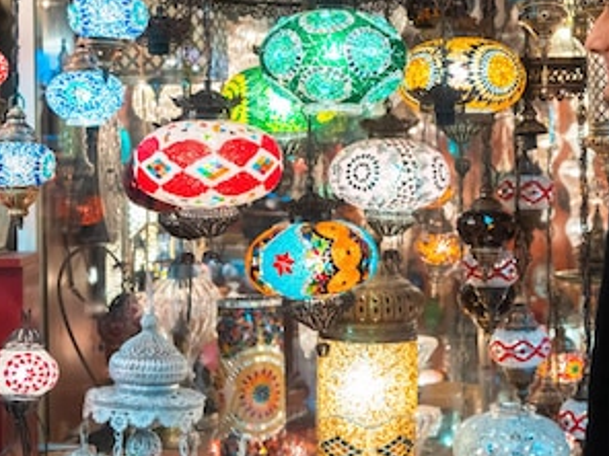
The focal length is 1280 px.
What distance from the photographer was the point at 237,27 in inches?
134

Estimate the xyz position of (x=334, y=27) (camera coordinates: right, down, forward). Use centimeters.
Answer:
(5, -36, 226)

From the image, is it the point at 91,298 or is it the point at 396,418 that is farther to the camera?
the point at 91,298

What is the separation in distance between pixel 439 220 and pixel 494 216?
3.62 feet

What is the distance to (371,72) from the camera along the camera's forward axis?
228 centimetres

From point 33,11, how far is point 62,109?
975 millimetres

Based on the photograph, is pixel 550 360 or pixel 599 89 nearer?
pixel 599 89

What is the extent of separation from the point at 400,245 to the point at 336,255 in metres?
1.53

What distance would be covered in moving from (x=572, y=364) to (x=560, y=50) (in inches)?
33.4

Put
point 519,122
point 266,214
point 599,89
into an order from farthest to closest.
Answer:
1. point 266,214
2. point 519,122
3. point 599,89

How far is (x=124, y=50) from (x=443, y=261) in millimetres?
1001

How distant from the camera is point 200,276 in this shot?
9.41 feet

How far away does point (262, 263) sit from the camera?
2325mm

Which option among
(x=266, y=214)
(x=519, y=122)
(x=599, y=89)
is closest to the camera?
(x=599, y=89)

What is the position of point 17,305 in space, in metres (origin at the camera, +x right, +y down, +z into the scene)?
(-0.75, 0.20, 3.47)

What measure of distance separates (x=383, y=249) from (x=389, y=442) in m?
0.42

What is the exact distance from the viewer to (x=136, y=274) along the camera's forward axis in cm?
364

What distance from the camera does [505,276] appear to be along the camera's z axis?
105 inches

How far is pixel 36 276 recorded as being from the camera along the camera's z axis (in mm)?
3631

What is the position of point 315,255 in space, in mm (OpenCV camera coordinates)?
(21, 49, 2280)

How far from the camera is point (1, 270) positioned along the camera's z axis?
3.46 metres

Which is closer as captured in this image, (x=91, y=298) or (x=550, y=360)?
(x=550, y=360)

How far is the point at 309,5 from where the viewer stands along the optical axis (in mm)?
2674
